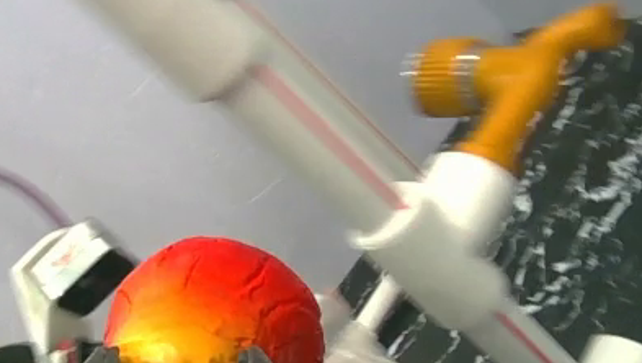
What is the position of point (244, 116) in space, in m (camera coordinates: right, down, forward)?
(-0.027, -0.022, 0.250)

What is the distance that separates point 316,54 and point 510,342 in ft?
1.909

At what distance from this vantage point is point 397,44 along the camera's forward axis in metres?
0.903

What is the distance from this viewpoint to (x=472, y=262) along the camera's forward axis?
295 millimetres

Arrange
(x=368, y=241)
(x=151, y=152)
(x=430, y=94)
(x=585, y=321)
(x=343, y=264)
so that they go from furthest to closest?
(x=343, y=264)
(x=151, y=152)
(x=585, y=321)
(x=430, y=94)
(x=368, y=241)

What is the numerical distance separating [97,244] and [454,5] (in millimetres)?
702

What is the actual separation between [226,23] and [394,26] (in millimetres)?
687

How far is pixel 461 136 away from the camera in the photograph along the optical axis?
902 mm

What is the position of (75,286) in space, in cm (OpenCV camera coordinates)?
(-11.6, 4.9, 31.9)

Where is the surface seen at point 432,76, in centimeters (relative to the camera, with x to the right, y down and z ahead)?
(5.0, -4.9, 36.1)

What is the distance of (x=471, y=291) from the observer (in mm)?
297

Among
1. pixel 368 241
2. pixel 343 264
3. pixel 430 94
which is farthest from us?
pixel 343 264

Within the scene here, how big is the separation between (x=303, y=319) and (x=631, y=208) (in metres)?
0.555

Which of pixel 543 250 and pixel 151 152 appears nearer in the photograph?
pixel 543 250

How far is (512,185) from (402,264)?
0.057 m

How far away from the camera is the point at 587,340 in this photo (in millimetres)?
592

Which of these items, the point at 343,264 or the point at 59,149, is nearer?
the point at 59,149

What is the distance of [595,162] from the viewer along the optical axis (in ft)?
2.351

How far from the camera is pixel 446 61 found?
0.359m

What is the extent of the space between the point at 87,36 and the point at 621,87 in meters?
0.531

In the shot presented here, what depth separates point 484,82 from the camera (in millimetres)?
348

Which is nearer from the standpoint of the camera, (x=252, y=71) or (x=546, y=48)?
(x=252, y=71)

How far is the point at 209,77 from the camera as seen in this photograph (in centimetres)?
23.5
